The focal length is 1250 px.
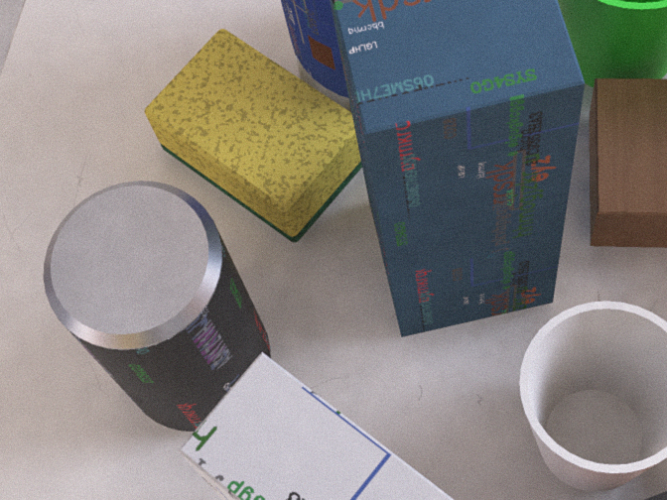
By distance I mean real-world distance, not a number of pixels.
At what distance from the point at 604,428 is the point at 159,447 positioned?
0.631 feet

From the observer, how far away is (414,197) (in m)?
0.429

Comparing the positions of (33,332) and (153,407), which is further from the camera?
(33,332)

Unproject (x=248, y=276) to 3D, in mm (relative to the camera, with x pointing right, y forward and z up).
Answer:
(-39, 576, -12)

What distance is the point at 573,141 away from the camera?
414 mm

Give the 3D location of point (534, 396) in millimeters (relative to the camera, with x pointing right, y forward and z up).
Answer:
(78, 484, -57)

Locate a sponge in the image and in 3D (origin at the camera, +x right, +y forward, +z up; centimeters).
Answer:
(257,134), at (-3.4, 56.2, 5.2)

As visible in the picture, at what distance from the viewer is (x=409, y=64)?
15.30 inches

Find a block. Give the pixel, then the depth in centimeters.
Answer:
(651, 163), 53.6 centimeters

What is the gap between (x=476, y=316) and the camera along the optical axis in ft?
1.807

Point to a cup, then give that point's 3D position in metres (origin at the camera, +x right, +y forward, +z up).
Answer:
(608, 393), at (0.117, 0.532, -0.061)

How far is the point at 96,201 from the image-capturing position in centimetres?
46.1

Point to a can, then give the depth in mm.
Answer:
(154,299), 443 mm

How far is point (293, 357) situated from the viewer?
0.558 meters

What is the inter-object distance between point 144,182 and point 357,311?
13.8 centimetres

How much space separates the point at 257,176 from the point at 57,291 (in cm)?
13.2

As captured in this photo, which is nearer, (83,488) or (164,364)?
(164,364)

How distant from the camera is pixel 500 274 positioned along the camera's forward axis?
20.08 inches

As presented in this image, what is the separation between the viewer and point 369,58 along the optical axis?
1.283 feet

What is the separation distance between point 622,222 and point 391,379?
121 millimetres

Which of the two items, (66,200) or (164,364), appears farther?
(66,200)
